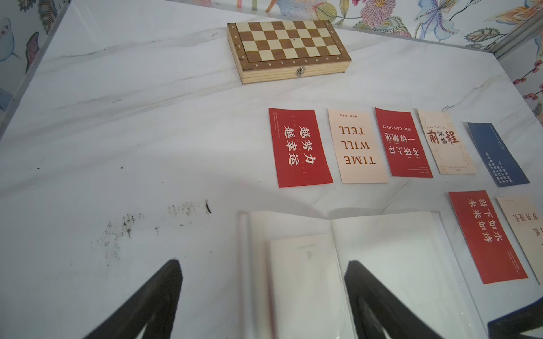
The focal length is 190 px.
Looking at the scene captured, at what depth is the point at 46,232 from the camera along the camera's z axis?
22.6cm

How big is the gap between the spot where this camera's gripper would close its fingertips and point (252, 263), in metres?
0.166

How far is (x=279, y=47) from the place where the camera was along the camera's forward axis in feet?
1.232

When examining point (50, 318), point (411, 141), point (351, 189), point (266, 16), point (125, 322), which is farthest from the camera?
point (266, 16)

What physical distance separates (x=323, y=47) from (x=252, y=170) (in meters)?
0.296

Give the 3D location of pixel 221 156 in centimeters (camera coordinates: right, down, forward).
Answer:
(-7.5, -1.4, 30.0)

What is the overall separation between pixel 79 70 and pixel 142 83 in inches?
3.86

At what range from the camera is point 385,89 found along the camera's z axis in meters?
0.434

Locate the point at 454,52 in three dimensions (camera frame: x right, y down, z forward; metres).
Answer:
(0.541, -0.310, 0.554)

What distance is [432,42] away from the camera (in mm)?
600

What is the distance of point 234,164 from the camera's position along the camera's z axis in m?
0.299

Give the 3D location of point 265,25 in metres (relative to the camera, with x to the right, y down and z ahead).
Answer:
(-0.006, -0.272, 0.394)

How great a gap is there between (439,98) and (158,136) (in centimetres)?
61.6

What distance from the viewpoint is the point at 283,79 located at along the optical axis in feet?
1.262

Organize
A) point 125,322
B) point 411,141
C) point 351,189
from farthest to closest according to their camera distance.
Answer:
point 411,141 → point 351,189 → point 125,322

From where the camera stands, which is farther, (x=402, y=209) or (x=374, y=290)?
(x=402, y=209)

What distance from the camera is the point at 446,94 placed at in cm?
47.0

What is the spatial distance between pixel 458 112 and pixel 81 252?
0.742m

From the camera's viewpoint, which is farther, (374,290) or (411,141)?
(411,141)

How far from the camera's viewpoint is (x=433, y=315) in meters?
0.266

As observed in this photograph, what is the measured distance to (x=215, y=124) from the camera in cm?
32.0

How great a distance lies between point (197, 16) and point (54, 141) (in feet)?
1.108

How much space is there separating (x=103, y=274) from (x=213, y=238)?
0.127 m

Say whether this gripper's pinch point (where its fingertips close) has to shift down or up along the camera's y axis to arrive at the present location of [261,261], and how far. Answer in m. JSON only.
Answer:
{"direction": "down", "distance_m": 0.066}

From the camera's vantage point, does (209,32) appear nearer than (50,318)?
No

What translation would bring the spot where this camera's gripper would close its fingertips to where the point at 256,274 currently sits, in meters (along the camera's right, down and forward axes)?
(-0.016, 0.078, 0.144)

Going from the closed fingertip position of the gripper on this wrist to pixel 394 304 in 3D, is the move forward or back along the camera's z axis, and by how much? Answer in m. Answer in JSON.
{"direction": "back", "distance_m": 0.028}
